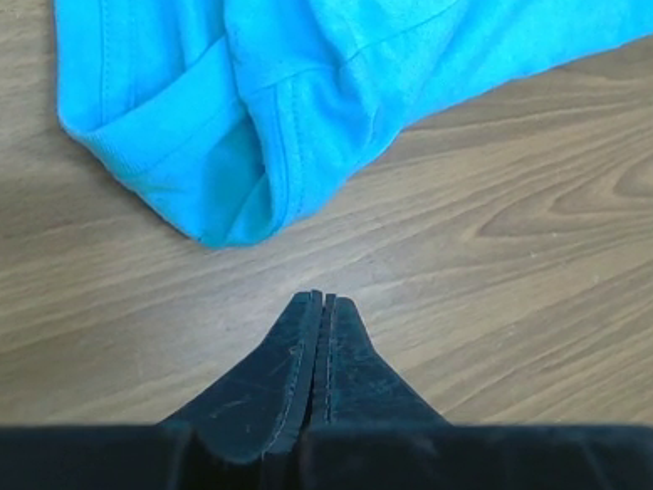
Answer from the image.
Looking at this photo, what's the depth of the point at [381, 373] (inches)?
about 3.8 inches
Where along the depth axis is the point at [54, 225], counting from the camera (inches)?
about 7.7 inches
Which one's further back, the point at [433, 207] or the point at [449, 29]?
the point at [433, 207]
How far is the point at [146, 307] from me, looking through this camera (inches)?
about 8.3 inches
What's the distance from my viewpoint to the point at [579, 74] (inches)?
about 11.8 inches
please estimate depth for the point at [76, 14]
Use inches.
about 7.5 inches
